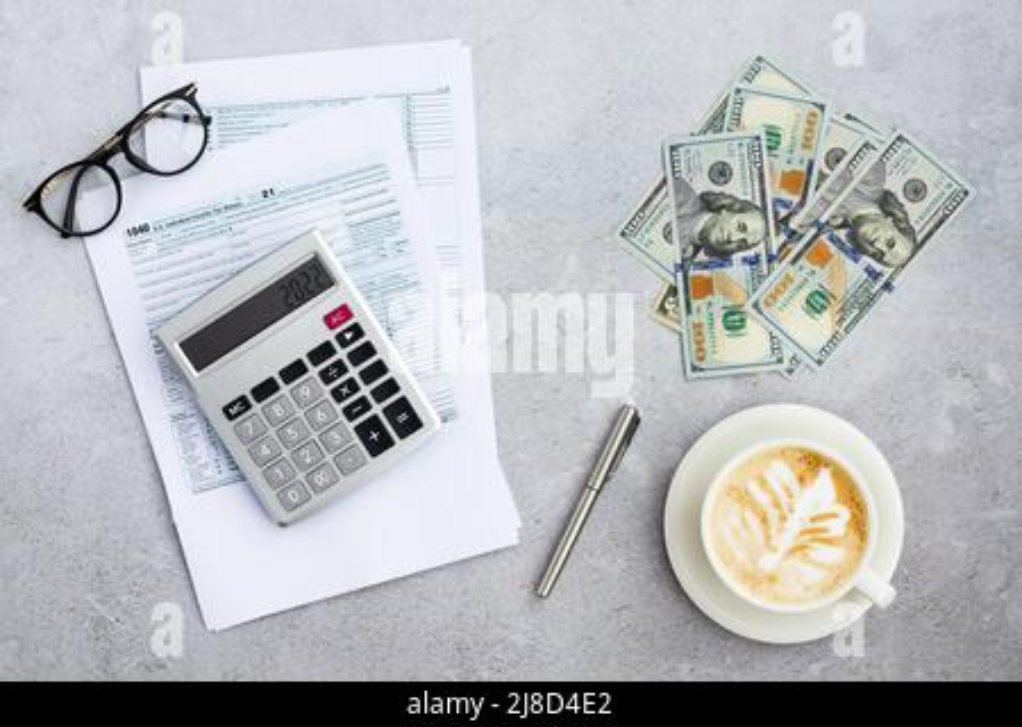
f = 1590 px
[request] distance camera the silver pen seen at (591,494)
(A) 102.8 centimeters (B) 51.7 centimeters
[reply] (A)
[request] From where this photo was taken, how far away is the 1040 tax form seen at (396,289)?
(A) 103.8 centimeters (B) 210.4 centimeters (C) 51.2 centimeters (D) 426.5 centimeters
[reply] (A)
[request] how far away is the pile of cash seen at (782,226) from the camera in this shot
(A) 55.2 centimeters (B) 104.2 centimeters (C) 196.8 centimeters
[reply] (B)
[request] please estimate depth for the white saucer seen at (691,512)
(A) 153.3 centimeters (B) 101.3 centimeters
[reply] (B)
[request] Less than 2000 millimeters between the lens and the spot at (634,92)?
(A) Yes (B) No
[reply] (A)
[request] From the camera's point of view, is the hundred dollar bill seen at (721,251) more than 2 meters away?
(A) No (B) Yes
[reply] (A)
